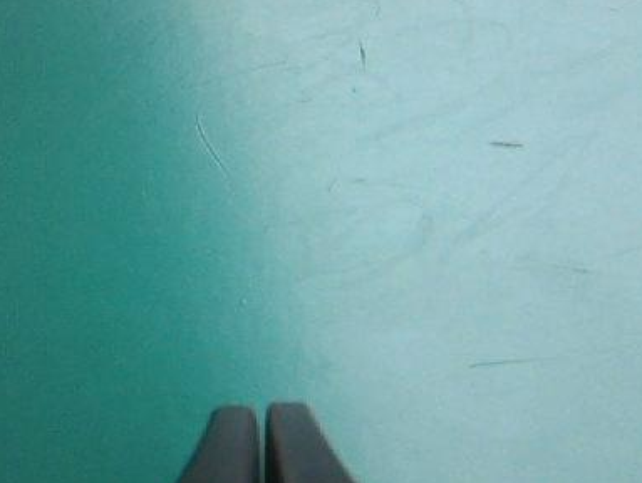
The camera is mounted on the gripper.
Depth to the spot at pixel (x=572, y=215), please. In inches, please. Return JSON.

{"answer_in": 9}

How far is the spot at pixel (x=616, y=435) from the spot at pixel (x=374, y=86) in inches? Return JSON.

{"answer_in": 4}

Where along the depth axis is the spot at pixel (x=374, y=86), counting from the camera in inches? Return JSON.

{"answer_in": 9}

I want to know how far the spot at pixel (x=616, y=435) is from the camera. In inches, please. Return JSON.

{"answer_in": 8}

From the camera, how far is the spot at pixel (x=82, y=326) in inches? Return JSON.

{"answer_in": 8}

